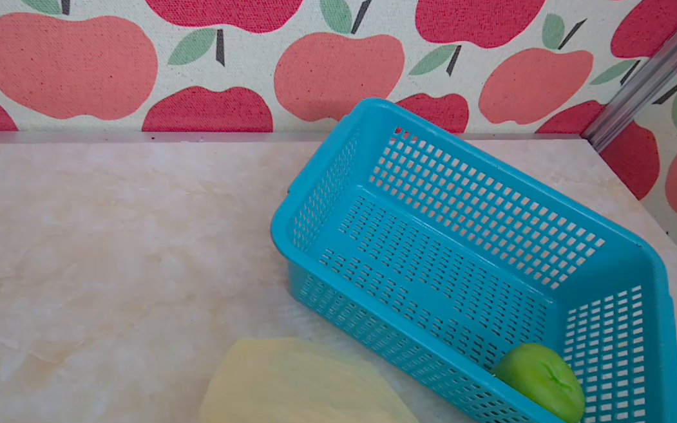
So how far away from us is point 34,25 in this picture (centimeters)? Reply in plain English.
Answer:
I'd say 41 cm.
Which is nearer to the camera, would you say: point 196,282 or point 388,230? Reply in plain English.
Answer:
Going with point 196,282.
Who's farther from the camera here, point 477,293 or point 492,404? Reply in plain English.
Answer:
Point 477,293 is further away.
